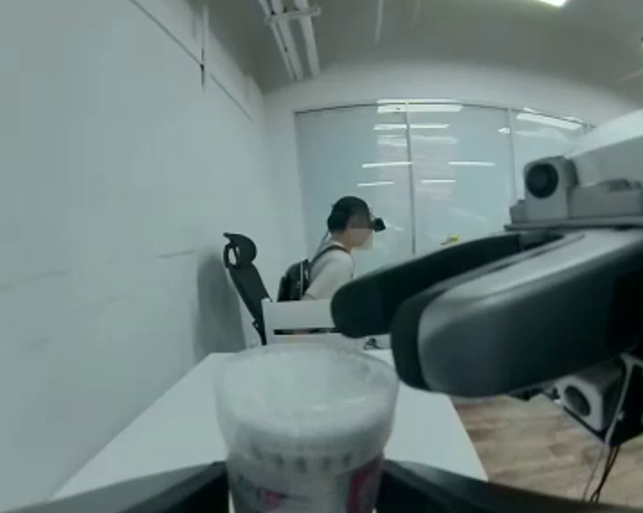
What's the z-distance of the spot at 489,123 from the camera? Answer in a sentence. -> From where the picture was taken, the spot at 489,123 is about 2.67 meters away.
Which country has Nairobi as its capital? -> Kenya
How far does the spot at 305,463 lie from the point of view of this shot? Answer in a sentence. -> The distance from the camera to the spot at 305,463 is 0.05 meters.
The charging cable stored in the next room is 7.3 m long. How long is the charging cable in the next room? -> 7.3 m
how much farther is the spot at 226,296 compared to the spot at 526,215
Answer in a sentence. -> Subtracting the depth of the spot at 526,215 from that of the spot at 226,296 gives 1.34 meters.
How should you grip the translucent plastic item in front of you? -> Gently, so it isn't crushed
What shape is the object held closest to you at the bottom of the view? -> Roughly cylindrical
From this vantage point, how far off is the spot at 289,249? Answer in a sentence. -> Looking through the camera, the spot at 289,249 is about 2.78 meters away.
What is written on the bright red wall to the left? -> The wall on the left is white, with no visible writing.
